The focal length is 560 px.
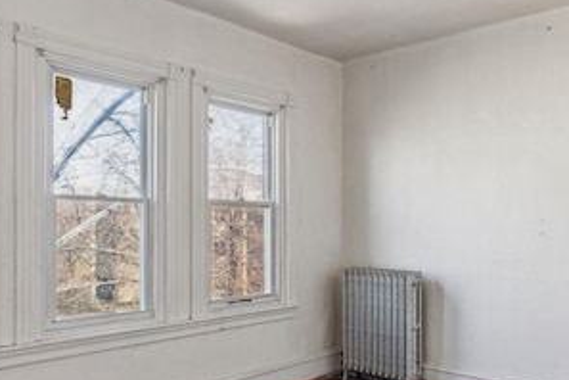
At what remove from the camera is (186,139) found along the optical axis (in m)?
3.94

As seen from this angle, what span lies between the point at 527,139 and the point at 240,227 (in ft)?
7.24

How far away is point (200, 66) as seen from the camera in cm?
407

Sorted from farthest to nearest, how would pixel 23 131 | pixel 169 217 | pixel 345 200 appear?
pixel 345 200, pixel 169 217, pixel 23 131

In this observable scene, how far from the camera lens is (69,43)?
341cm

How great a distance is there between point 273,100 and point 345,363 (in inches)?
88.0

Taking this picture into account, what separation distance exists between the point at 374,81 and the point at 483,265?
1.84 metres

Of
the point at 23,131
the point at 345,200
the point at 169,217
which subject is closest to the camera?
the point at 23,131

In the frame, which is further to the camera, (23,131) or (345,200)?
(345,200)

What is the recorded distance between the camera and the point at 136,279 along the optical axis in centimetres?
372

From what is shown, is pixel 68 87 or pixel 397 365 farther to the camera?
pixel 397 365

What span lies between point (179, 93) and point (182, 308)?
1.44 metres

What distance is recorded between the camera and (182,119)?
3.93 m

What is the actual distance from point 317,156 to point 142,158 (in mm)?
1615

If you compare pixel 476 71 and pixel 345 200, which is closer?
pixel 476 71

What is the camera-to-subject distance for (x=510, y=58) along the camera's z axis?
157 inches

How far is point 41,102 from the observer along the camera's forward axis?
10.8 feet

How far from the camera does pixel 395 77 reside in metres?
4.71

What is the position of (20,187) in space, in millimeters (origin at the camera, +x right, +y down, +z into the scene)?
(-1390, -2, 3169)

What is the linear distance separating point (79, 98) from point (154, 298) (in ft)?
4.29

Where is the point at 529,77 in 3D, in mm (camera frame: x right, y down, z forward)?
(1739, -784, 3891)

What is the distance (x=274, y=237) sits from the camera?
14.9 ft

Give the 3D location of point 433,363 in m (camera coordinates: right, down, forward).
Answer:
(1.19, 1.38, 4.29)
